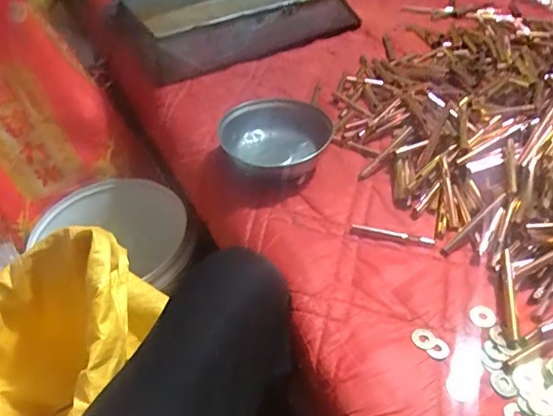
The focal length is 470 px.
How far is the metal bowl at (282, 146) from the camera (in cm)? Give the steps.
Edges: (217, 133), (333, 133)
Physical size ≈ 14.8 cm
Size in the image = 333 − 217 = 116 px
Distance = focal length × physical size / size in the image = 470 × 14.8 / 116 = 60.0 cm
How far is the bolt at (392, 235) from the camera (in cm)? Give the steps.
Edges: (350, 228), (434, 244)
Physical size ≈ 9.3 cm
Size in the image = √((434 − 350)² + (244 − 228)²) = 86 px
Distance = focal length × physical size / size in the image = 470 × 9.3 / 86 = 50.8 cm
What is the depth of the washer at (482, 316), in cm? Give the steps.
Edges: (469, 316), (496, 316)
Physical size ≈ 2.5 cm
Size in the image = 496 − 469 = 27 px
Distance = focal length × physical size / size in the image = 470 × 2.5 / 27 = 43.5 cm
